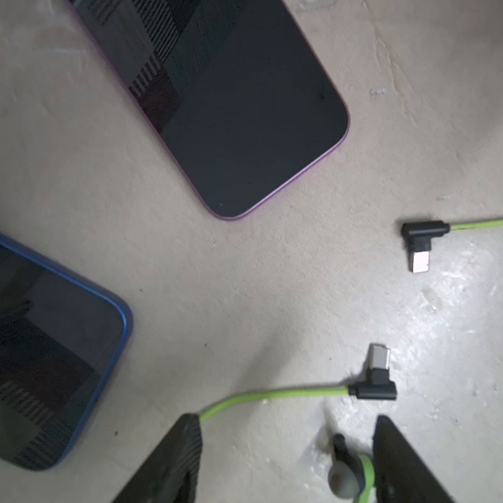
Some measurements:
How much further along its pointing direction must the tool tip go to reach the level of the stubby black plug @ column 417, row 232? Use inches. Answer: 2.4 in along the approach axis.
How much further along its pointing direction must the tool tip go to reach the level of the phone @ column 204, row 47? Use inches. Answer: 3.2 in along the approach axis.
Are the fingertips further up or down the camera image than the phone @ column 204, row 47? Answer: In the camera image, the fingertips appear further down.
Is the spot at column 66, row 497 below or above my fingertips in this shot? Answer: In the shot, the spot at column 66, row 497 is below the fingertips.
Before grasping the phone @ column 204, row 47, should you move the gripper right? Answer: Nope.
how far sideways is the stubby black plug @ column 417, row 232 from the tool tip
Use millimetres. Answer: That's 53 mm right.
